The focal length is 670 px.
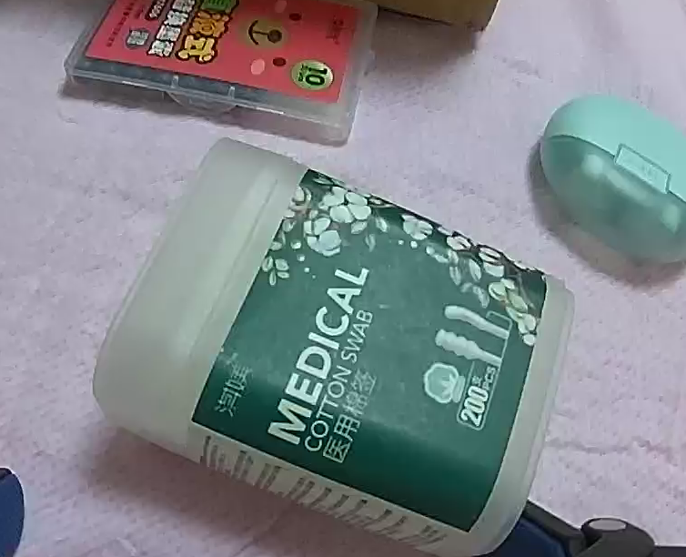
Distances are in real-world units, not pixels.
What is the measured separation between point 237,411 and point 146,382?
1.7 cm

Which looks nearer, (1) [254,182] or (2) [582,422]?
(1) [254,182]

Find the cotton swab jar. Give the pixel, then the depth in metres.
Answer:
[338, 353], 0.117 metres

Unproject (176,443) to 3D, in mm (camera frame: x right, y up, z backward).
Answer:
(-30, -30, -117)

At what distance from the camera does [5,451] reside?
0.457 ft

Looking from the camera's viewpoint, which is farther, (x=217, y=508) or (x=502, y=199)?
(x=502, y=199)

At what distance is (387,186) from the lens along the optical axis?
18.7 cm

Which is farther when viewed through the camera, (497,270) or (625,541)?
(497,270)

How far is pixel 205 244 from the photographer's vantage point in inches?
4.74

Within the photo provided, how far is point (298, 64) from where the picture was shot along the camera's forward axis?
0.19 metres

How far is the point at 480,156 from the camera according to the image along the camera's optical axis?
0.648 ft

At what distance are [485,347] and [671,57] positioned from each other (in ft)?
0.60

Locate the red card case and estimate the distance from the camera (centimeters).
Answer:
[223,50], 19.0 centimeters

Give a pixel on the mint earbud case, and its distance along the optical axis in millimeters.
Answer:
(625, 194), 177 millimeters

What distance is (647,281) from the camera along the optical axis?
186mm

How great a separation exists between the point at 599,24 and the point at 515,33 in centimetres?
4.1

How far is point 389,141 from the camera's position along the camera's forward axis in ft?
0.64

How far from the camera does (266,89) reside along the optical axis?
0.608 feet

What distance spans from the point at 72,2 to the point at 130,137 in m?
0.07

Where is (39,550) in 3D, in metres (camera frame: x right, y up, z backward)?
(-0.066, -0.060, -0.131)
